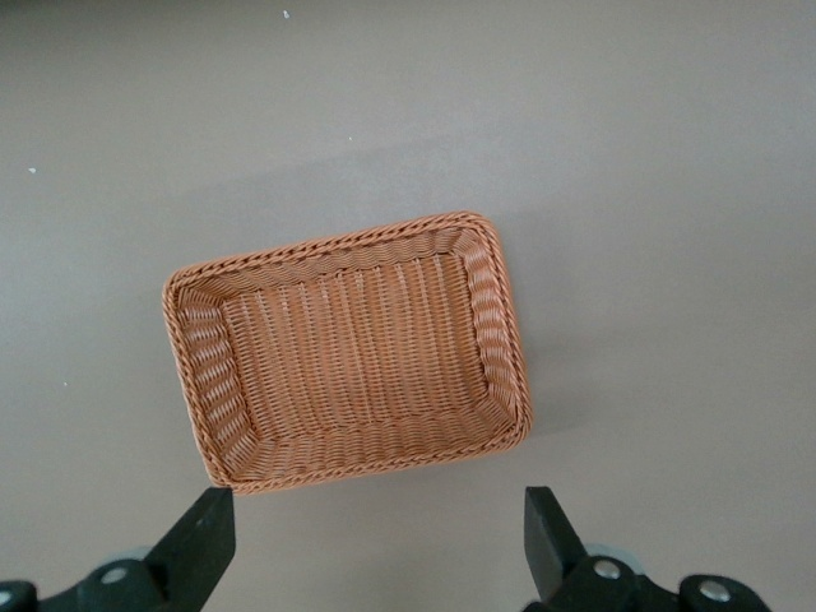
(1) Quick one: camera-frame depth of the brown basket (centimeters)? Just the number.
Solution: 54.7
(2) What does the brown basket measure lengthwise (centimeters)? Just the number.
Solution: 33.9
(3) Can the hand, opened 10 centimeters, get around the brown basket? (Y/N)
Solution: N
